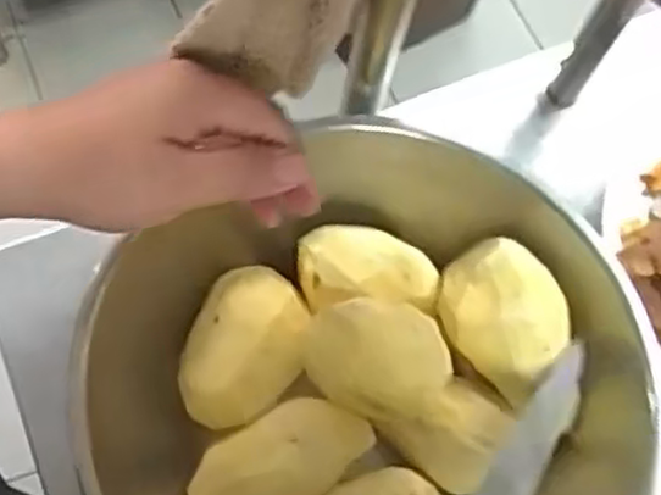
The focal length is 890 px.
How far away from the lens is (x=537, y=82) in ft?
2.313

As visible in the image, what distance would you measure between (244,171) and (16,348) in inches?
10.76

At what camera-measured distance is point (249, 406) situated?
1.742 ft

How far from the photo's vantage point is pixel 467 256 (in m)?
0.550

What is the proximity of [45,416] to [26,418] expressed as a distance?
14 mm

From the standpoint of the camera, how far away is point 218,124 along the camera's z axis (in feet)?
1.281

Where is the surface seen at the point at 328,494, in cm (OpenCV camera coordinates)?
(-0.2, 14.0, 50.9)

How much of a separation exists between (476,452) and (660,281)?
18.7 centimetres

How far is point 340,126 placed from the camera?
54.0 cm

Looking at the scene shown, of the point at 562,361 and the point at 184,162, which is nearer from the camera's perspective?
the point at 184,162

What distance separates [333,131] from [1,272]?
0.249 meters

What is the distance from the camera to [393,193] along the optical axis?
1.857ft

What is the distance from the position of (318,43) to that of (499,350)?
199mm

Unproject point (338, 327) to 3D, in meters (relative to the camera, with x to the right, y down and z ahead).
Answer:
(0.003, 0.044, 0.492)

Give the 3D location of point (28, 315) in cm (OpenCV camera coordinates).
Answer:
(-20.4, 4.6, 58.0)

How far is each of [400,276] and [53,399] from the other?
234 millimetres

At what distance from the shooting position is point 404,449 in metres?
0.526

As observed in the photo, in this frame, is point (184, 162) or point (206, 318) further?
point (206, 318)

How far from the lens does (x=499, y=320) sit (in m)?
0.506

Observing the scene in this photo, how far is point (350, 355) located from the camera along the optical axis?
1.587 ft
